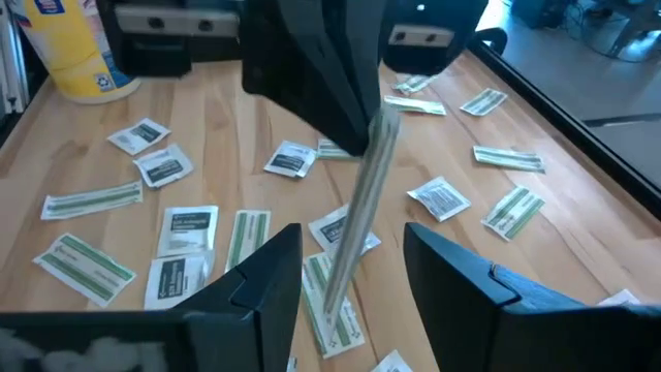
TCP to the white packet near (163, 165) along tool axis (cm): 27
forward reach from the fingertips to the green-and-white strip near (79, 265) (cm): 16
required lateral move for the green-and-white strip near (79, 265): left
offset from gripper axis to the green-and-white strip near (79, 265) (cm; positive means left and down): (23, 12)
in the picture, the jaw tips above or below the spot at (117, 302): above
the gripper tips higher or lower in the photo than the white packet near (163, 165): lower
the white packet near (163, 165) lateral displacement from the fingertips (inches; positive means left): 8
